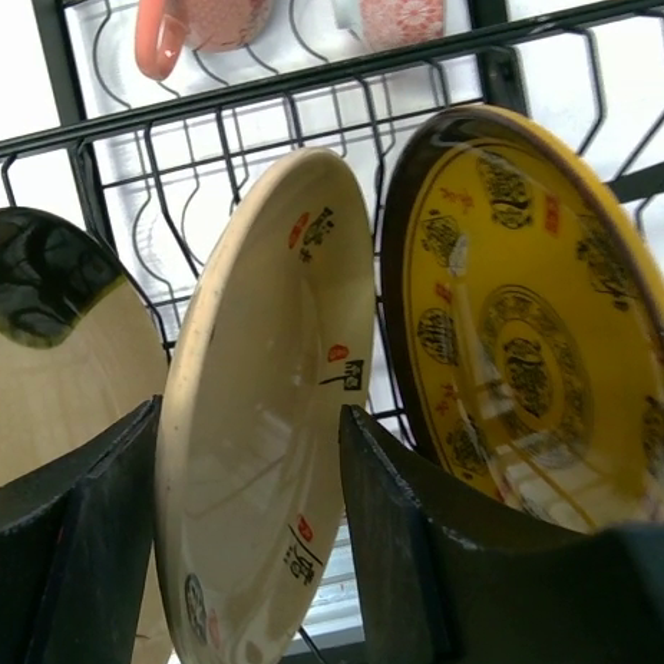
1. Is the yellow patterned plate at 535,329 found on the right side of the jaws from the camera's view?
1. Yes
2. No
1. Yes
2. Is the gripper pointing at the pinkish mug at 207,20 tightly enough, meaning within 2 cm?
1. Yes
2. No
2. No
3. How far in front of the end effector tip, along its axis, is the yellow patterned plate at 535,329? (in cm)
2.2 cm
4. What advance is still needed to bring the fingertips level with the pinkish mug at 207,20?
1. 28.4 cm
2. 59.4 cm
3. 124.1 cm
1. 28.4 cm
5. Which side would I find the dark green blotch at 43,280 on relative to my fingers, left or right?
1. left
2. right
1. left
